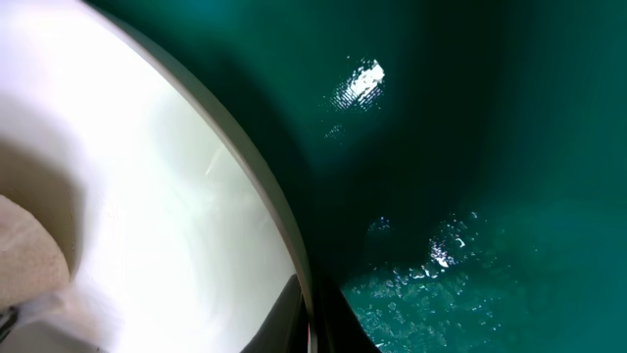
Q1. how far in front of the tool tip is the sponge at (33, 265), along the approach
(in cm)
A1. 3 centimeters

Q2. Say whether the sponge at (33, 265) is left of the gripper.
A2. yes

